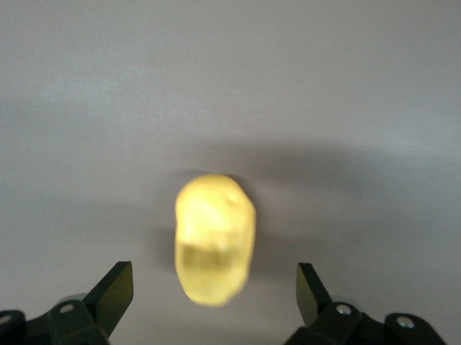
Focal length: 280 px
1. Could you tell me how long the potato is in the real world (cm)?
8.4 cm.
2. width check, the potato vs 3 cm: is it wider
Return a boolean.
True
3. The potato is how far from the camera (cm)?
16.8 cm.
